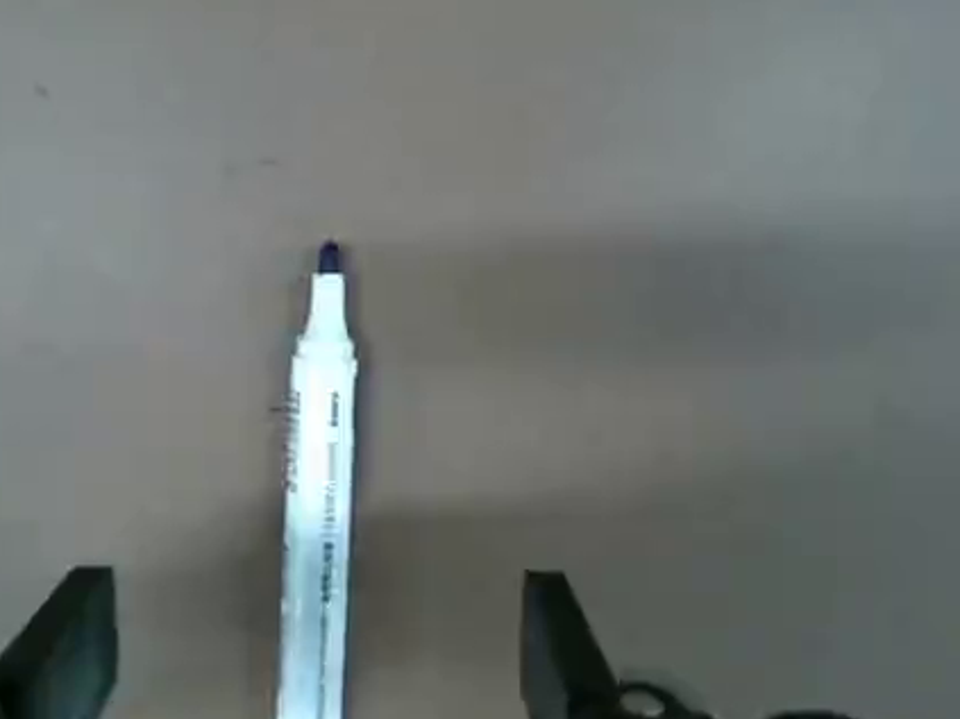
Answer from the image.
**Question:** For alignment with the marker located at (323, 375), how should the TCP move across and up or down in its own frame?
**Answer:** Shift 0.3 cm left and 3.1 cm up.

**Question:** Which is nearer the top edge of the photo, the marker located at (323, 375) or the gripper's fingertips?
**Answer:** The marker located at (323, 375) is closer to the top edge than the gripper's fingertips.

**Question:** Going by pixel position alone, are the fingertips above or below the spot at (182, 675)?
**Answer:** The fingertips appear above the spot at (182, 675) in the picture.

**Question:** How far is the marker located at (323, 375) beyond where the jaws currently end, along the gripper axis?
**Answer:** Something like 4.6 cm.

